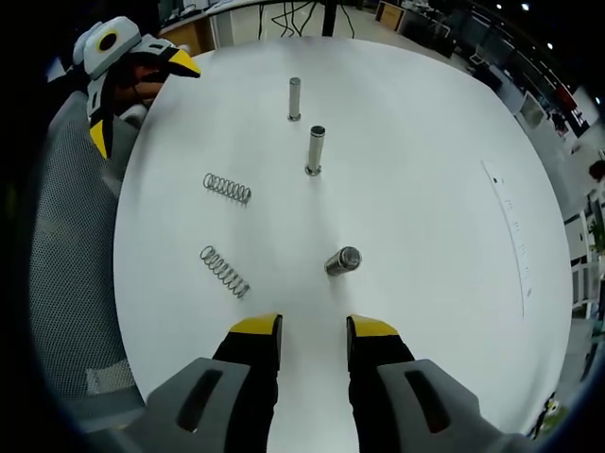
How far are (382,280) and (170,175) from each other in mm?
260

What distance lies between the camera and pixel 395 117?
0.241 meters

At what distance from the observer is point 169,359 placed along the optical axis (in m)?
0.133

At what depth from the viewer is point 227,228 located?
0.177m

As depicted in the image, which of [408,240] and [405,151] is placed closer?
[408,240]

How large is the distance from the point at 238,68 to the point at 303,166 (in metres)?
0.278

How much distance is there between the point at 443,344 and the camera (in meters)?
0.155

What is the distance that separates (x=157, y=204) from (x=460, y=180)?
0.392 metres

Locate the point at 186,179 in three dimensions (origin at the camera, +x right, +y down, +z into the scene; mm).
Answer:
(-139, -58, 190)

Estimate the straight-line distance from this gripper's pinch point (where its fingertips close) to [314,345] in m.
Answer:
0.046

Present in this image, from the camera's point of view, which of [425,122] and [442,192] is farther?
[425,122]

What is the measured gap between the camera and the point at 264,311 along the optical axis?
15.8 centimetres

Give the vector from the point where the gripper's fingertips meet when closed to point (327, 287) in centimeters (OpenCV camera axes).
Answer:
(1.1, -1.3, 4.3)

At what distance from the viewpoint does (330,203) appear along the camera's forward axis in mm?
191

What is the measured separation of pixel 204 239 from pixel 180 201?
0.057 meters

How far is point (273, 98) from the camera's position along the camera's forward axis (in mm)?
235

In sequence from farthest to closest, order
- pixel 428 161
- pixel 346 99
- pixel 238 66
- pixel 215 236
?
1. pixel 238 66
2. pixel 346 99
3. pixel 428 161
4. pixel 215 236

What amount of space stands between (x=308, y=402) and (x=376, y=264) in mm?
148

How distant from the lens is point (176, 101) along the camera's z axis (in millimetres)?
236

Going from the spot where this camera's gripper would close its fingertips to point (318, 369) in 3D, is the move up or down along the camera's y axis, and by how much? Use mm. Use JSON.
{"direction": "down", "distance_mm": 60}

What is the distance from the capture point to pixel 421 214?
0.643ft

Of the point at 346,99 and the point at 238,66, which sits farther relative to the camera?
the point at 238,66

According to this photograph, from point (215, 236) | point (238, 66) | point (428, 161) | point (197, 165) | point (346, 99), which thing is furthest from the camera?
point (238, 66)

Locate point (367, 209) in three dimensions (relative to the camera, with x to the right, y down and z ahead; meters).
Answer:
(0.057, -0.021, 0.192)

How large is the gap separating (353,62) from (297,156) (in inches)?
11.45

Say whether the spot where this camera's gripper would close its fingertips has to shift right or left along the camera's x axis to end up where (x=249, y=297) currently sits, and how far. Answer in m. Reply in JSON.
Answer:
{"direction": "left", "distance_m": 0.056}

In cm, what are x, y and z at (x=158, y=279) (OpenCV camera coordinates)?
(-15.4, 5.0, 15.7)
